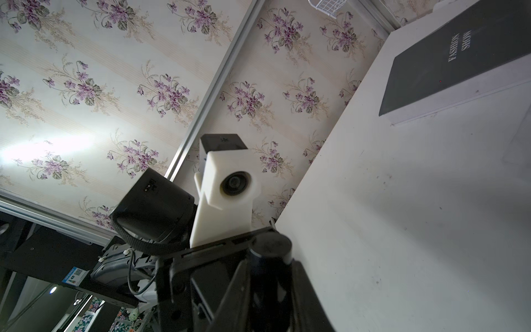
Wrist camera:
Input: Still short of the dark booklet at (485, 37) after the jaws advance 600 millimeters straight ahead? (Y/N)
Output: N.
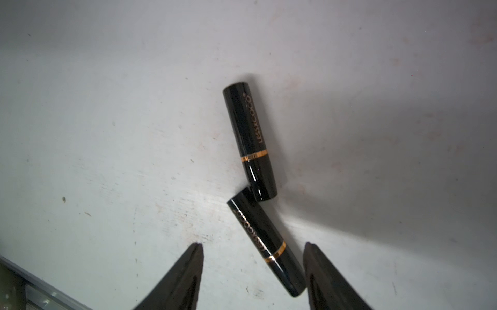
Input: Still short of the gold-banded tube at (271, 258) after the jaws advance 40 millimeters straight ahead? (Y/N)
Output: N.
